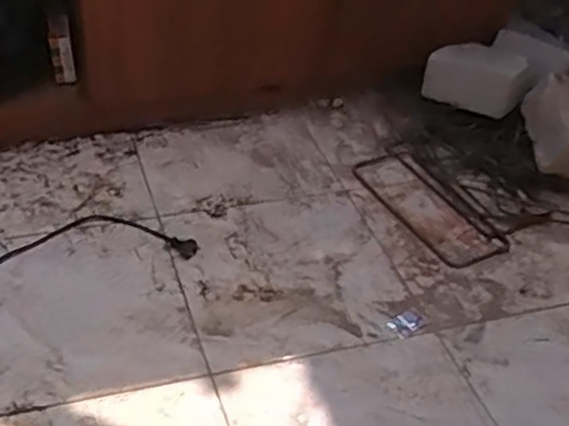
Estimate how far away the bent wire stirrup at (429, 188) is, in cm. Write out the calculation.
Endpoints: (374, 156), (486, 260)
Physical size ≈ 31.1 cm
Size in the image = sqrt((486 - 374)^2 + (260 - 156)^2) = 153 px
Focal length ≈ 690 px
Depth = focal length * physical size / size in the image = 690 * 31.1 / 153 = 140.3 cm
